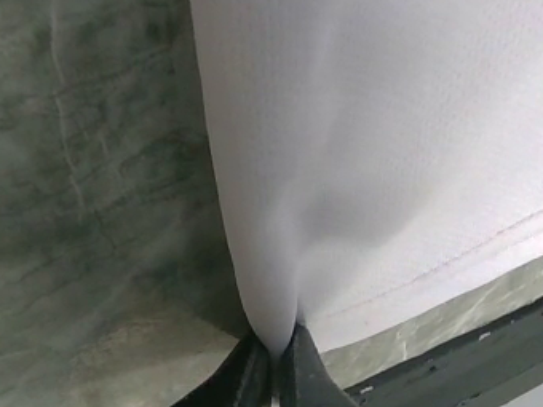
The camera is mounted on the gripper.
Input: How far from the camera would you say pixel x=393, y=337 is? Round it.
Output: 19 cm
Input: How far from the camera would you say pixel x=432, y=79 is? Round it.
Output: 11 cm
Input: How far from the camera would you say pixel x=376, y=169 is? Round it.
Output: 12 cm
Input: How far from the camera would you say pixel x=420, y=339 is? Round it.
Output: 20 cm
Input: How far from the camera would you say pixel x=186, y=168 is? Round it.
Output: 10 cm
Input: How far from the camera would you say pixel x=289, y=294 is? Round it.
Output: 14 cm
